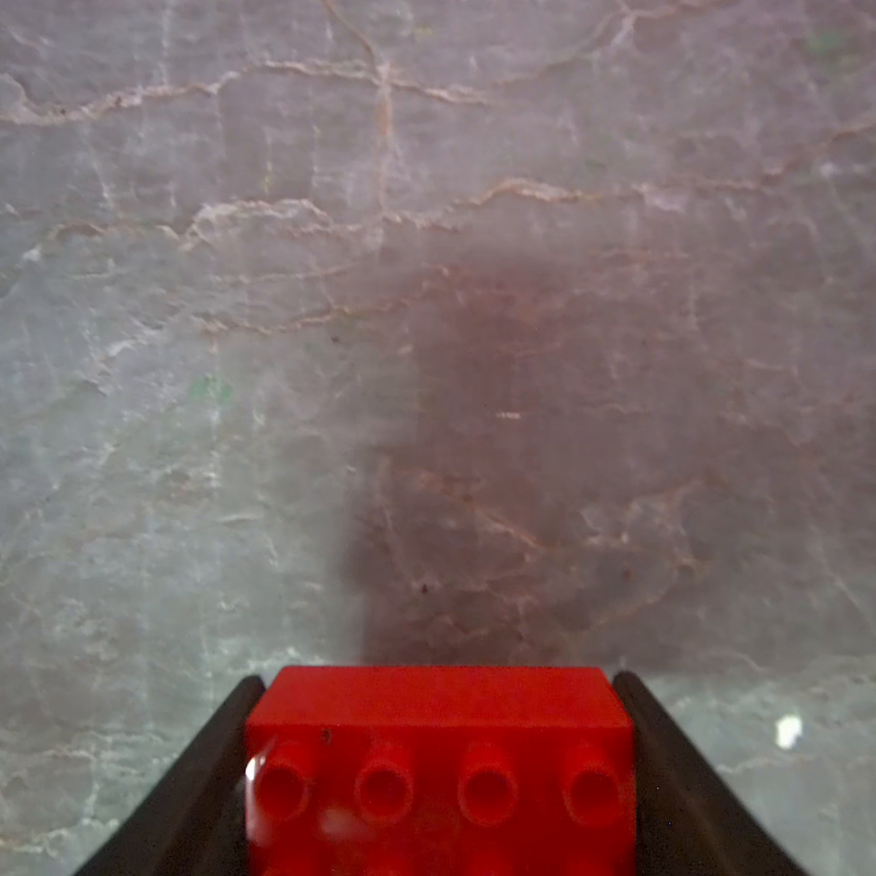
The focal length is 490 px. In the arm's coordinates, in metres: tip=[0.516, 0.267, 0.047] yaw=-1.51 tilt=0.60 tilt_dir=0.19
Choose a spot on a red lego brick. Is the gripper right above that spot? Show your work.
Red lego brick: pixel (439, 759)
Where the gripper would land: (443, 708)
Offset right in the image ~ 0.001 m
Offset up in the image ~ 0.002 m
Image right, in the arm's axes = (cos(yaw), sin(yaw)) = (cos(-1.51), sin(-1.51)) = (0.061, -0.998)
Image up, in the arm's axes = (-sin(yaw), cos(yaw)) = (0.998, 0.061)
Move = offset right * image right + offset up * image up = 0.001 * (0.061, -0.998) + 0.002 * (0.998, 0.061) = (0.002, -0.001) m
Target = tip + move = (0.516, 0.267) + (0.002, -0.001) = (0.518, 0.266) m
Length of the move = sqrt(0.002**2 + (-0.001)**2) = 0.002 m
Lined up (within 0.02 m)? 0.002 < 0.02, so yes
